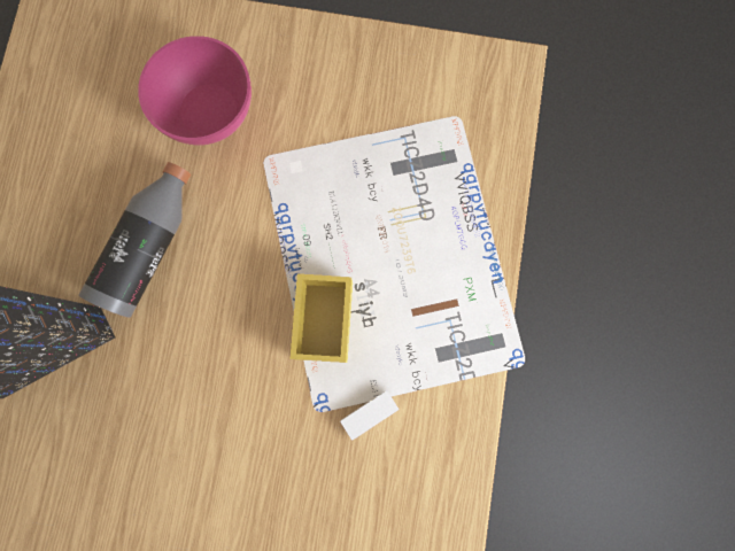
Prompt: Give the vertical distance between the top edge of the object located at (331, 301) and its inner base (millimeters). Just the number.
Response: 45

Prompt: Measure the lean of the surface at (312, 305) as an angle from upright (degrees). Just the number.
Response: 90

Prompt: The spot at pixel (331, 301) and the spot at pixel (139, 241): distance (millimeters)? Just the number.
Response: 228

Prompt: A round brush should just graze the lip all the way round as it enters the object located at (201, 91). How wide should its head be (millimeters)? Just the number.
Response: 124

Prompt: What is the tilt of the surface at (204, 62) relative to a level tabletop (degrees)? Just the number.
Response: 62

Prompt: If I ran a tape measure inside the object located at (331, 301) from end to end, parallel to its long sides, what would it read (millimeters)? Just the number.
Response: 83

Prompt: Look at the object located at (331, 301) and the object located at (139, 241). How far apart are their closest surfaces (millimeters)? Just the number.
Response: 158

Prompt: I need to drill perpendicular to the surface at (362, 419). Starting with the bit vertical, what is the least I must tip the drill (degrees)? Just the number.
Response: 0

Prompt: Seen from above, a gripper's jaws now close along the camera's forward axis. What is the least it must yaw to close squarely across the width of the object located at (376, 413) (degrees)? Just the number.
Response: 33

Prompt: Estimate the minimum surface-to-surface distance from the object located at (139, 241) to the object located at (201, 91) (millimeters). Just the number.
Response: 26

